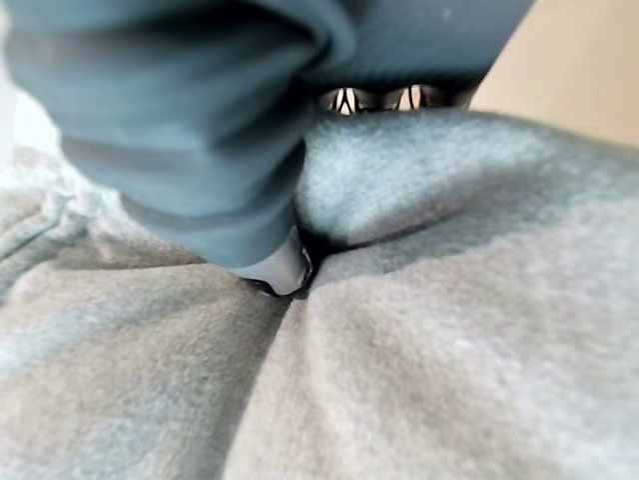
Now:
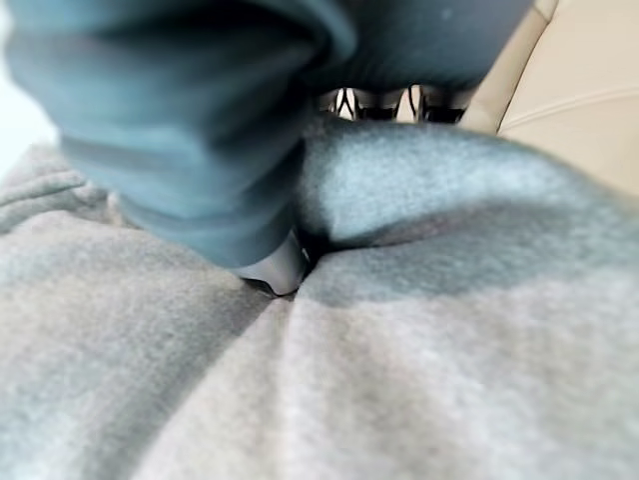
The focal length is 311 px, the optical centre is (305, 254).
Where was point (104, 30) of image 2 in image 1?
on the gripper
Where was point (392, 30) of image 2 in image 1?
on the gripper
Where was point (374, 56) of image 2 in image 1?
on the gripper
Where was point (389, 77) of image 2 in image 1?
on the gripper
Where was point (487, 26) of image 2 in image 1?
on the gripper
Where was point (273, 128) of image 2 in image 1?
on the gripper
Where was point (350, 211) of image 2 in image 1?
moved
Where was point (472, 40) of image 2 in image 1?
on the gripper
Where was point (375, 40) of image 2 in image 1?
on the gripper
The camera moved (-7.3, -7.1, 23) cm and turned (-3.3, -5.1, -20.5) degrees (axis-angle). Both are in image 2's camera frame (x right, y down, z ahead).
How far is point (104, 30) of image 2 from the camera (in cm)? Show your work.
Same point in image 1: it moves with the camera, so can't triangulate
Depth by eye ≈ 4.2 cm
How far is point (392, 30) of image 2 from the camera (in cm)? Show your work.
Same point in image 1: it moves with the camera, so can't triangulate
Depth by eye ≈ 6.2 cm
